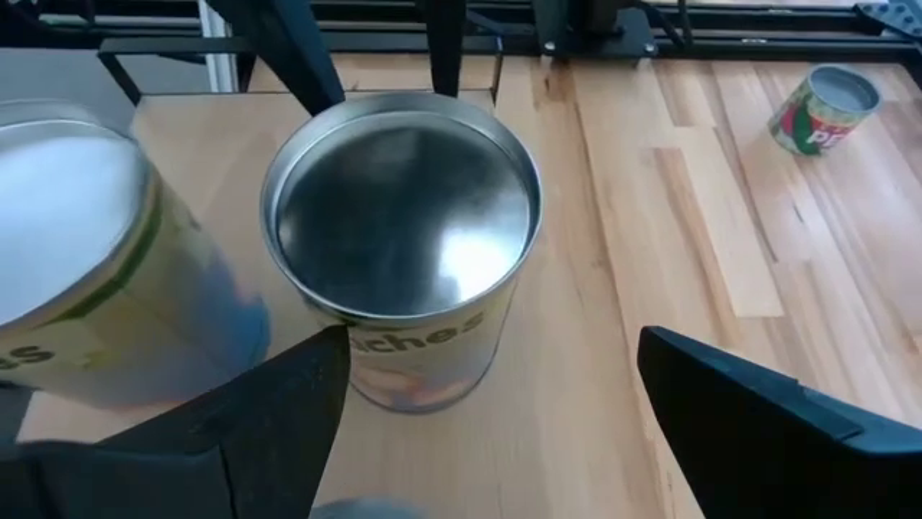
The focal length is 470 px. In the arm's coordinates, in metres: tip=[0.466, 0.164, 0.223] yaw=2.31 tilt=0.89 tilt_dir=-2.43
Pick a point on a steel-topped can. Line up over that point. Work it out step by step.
Steel-topped can: at (404, 247)
Going straight down, the gripper lands at: (465, 468)
Offset right in the picture: about -0.023 m
Offset up in the picture: about 0.016 m
Picture right, in the arm's axes = (cos(yaw), sin(yaw)) = (cos(2.31), sin(2.31)) = (-0.674, 0.739)
Picture up, in the arm's axes = (-sin(yaw), cos(yaw)) = (-0.739, -0.674)
Move = offset right * picture right + offset up * picture up = -0.023 * (-0.674, 0.739) + 0.016 * (-0.739, -0.674) = (0.004, -0.028) m
Target = tip + move = (0.466, 0.164) + (0.004, -0.028) = (0.470, 0.136) m
Distance to move = sqrt(0.004^2 + (-0.028)^2) = 0.028 m
Lined up before moving (within 0.02 m)? 0.028 >= 0.02, so no
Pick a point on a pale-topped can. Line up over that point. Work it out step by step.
Pale-topped can: at (87, 260)
Going straight down, the gripper lands at: (465, 468)
Offset right in the picture: about -0.093 m
Offset up in the picture: about 0.013 m
Picture right, in the arm's axes = (cos(yaw), sin(yaw)) = (cos(2.31), sin(2.31)) = (-0.674, 0.739)
Picture up, in the arm's axes = (-sin(yaw), cos(yaw)) = (-0.739, -0.674)
Move = offset right * picture right + offset up * picture up = -0.093 * (-0.674, 0.739) + 0.013 * (-0.739, -0.674) = (0.053, -0.077) m
Target = tip + move = (0.466, 0.164) + (0.053, -0.077) = (0.519, 0.087) m
Distance to move = sqrt(0.053^2 + (-0.077)^2) = 0.093 m
Lined up before moving (within 0.02 m)? 0.093 >= 0.02, so no
